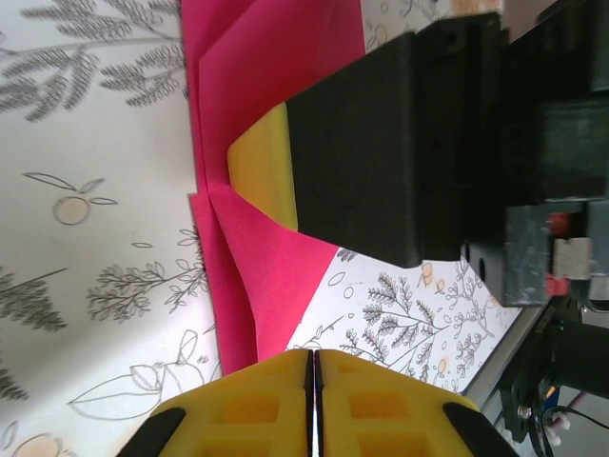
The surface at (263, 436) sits 5.7 cm from the camera.
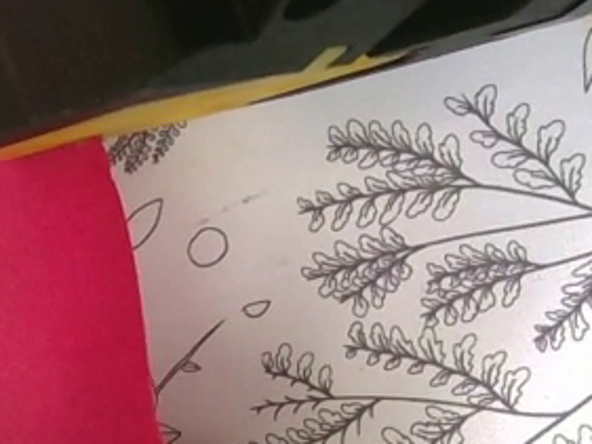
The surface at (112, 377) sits 12.3 cm from the camera.
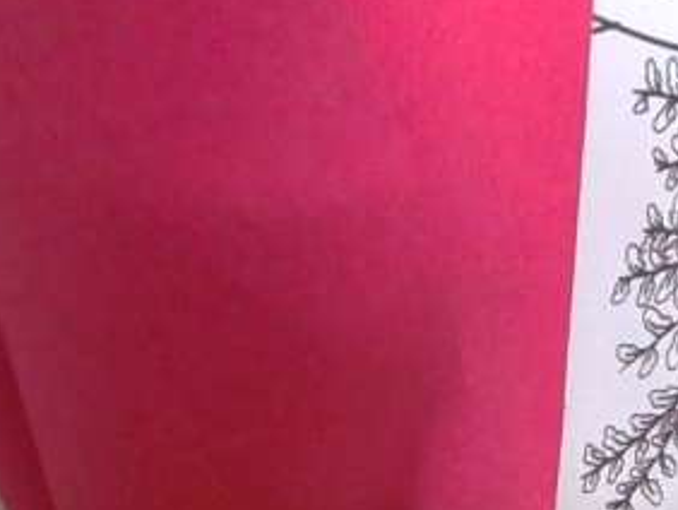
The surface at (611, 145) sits 9.8 cm from the camera.
